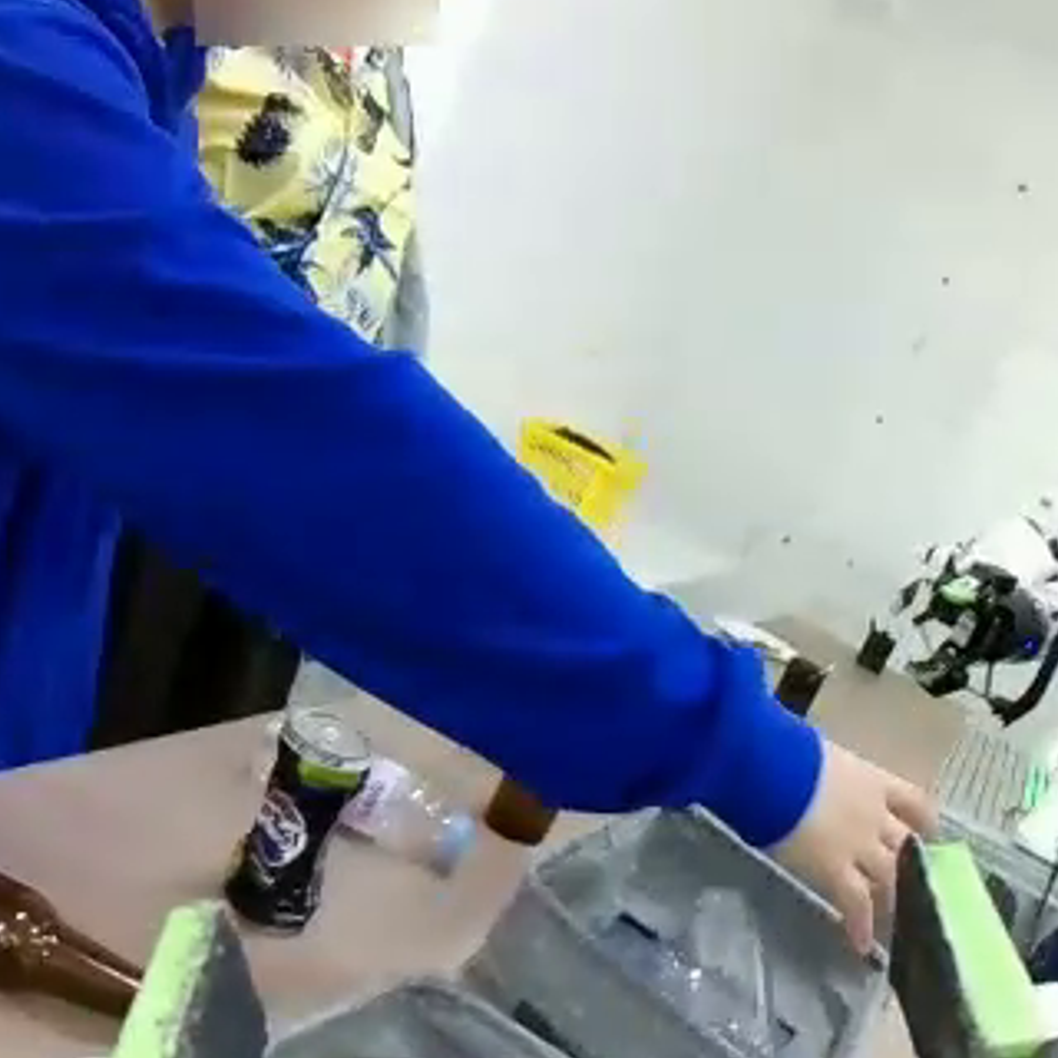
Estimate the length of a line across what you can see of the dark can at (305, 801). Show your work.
Physical span ≈ 13.8 cm
Opposite edges: (260, 927), (336, 716)
Span in the image = √((336 - 260)² + (927 - 716)²) = 224 px
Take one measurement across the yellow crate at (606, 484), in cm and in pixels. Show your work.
Physical span ≈ 27.0 cm
Opposite edges: (520, 437), (626, 499)
Span in the image = √((626 - 520)² + (499 - 437)²) = 123 px
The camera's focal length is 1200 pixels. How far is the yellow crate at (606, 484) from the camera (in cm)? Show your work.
Distance = focal length × physical span / span in the image = 1200 × 27.0 / 123 = 263.4 cm
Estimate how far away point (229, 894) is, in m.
0.701
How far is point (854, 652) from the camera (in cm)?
297.0
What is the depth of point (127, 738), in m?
1.132
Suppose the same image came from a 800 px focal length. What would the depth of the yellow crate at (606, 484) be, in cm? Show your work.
Distance = focal length × physical span / span in the image = 800 × 27.0 / 123 = 175.6 cm
